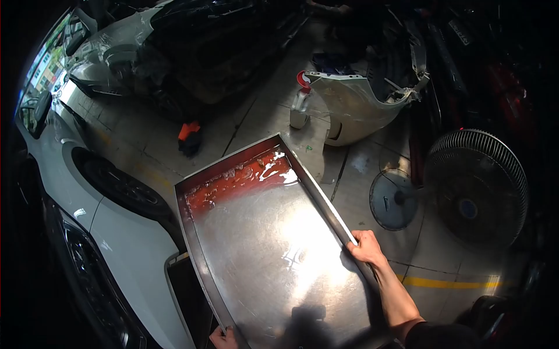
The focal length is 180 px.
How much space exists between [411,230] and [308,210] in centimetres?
104.3

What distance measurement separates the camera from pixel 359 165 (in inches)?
47.63

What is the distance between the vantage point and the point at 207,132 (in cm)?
119.0

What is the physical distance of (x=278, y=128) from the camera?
4.193 feet

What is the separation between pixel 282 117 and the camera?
4.271 feet

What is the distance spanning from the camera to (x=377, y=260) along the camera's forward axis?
0.37 m

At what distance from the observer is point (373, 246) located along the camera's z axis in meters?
0.39

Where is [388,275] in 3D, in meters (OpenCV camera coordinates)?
(0.252, 0.256, 0.333)

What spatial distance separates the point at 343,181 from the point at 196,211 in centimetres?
93.0

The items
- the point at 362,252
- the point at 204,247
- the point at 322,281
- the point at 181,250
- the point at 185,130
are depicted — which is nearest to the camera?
the point at 362,252

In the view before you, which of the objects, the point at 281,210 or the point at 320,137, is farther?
the point at 320,137

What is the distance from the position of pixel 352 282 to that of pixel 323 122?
44.96 inches

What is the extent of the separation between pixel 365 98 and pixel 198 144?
1110 mm

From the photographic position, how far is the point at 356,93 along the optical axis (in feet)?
2.15

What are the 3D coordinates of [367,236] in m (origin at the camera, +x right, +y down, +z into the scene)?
(0.212, 0.170, 0.409)

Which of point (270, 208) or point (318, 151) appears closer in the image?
point (270, 208)

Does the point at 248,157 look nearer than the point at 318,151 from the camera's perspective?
Yes

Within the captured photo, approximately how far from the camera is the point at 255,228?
1.922ft

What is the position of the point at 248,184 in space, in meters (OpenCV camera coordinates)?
(-0.140, 0.052, 0.664)

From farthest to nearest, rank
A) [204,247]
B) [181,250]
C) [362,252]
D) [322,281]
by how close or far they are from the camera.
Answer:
[181,250], [204,247], [322,281], [362,252]

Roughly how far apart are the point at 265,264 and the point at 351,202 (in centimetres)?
79.5

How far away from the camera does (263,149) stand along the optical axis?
68.8 centimetres

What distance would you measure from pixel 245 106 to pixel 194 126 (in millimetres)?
407
